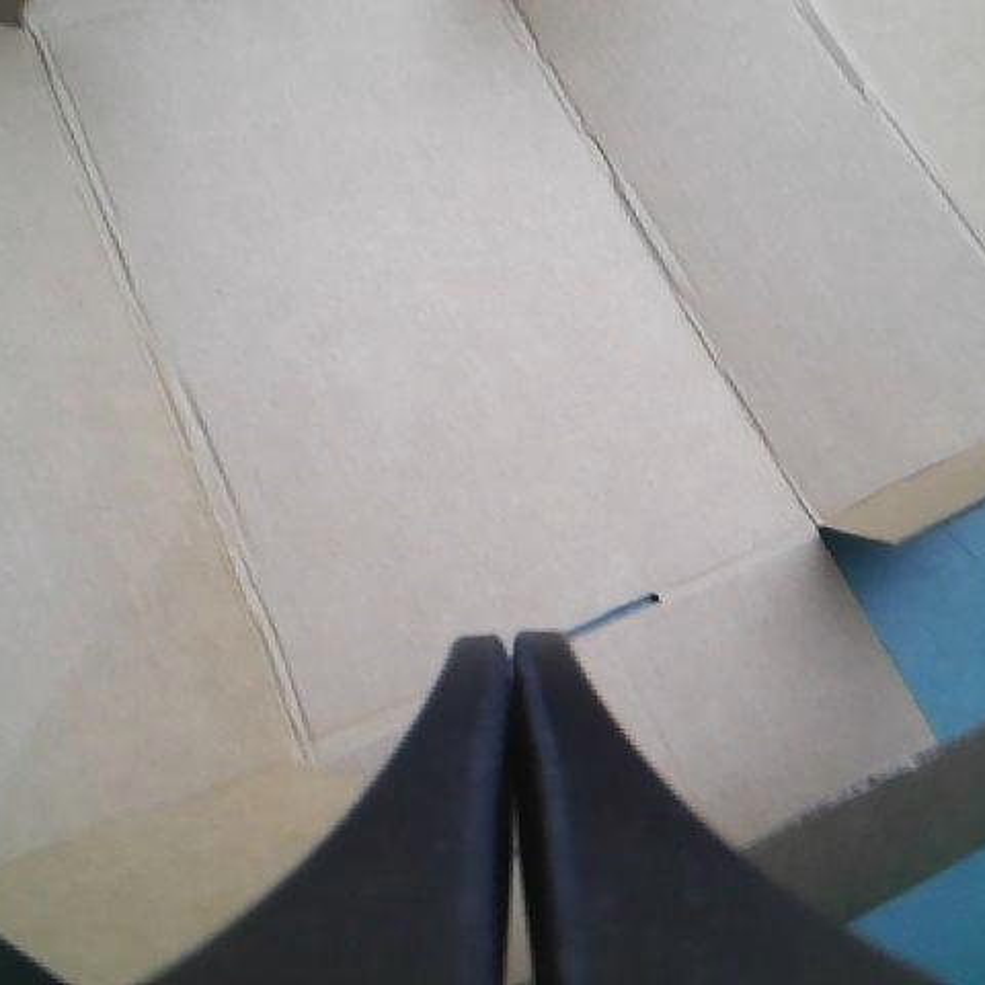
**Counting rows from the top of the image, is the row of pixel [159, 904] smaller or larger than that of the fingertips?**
The row number is larger for pixel [159, 904].

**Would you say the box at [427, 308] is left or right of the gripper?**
Left, that's it.

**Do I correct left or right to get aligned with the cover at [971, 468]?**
From what I can see, right.

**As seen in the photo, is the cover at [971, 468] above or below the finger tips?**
The cover at [971, 468] appears above the finger tips in the photo.

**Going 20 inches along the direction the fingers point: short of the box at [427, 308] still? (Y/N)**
N.

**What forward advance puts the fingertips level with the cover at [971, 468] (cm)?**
19.5 centimeters ahead.

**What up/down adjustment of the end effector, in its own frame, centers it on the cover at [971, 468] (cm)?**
It's 5.0 centimeters down in the gripper's frame.

